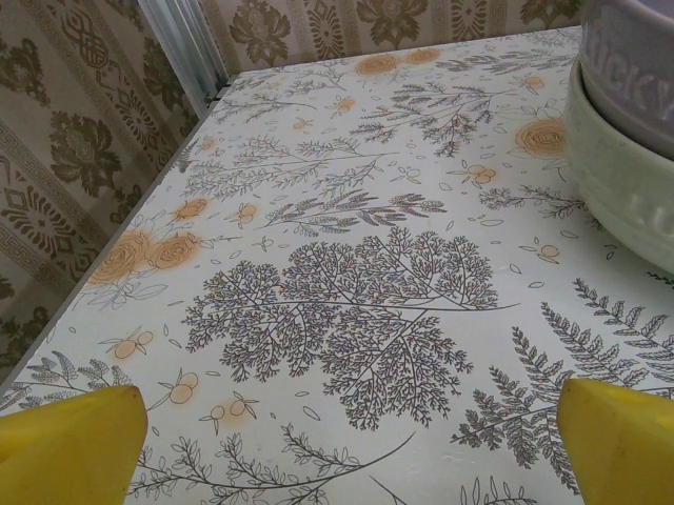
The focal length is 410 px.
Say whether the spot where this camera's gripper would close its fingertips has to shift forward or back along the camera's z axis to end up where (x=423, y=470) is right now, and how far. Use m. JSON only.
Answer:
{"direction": "forward", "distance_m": 0.049}

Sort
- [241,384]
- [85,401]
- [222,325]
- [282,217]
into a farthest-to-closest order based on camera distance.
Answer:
[282,217] > [222,325] > [241,384] > [85,401]

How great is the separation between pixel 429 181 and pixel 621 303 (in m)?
0.12

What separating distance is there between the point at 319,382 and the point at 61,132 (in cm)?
29.6

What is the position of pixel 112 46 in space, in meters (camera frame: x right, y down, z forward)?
(-0.204, -0.184, 0.362)

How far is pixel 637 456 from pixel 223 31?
49.6cm

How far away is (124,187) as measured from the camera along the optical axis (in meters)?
0.38

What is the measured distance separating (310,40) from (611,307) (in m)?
0.39

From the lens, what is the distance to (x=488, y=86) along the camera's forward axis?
0.989 ft

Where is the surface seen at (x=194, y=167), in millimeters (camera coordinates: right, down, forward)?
(-113, -66, 316)

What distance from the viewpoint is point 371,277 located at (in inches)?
8.11

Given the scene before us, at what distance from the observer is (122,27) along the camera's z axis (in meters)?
0.37

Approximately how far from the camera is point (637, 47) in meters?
0.11

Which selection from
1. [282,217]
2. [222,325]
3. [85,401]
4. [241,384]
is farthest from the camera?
[282,217]

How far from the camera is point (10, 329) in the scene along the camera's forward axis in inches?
11.12

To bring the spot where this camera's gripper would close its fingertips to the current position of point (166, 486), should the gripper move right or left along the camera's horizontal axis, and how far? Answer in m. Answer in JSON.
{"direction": "left", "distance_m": 0.070}

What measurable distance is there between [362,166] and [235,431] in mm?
175

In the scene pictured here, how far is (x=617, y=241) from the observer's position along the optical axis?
0.616ft

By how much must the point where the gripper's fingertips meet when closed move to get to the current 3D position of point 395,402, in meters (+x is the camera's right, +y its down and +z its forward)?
(0.020, 0.025, 0.068)

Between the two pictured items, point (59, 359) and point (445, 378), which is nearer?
point (445, 378)

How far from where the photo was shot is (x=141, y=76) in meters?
0.40

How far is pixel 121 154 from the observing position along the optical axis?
0.37m

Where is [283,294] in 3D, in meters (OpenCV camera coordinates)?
(-0.029, 0.021, 0.211)

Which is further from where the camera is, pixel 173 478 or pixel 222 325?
pixel 222 325

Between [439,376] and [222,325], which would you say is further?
[222,325]

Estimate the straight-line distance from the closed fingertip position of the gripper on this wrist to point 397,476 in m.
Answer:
0.07

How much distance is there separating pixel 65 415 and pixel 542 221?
0.21 m
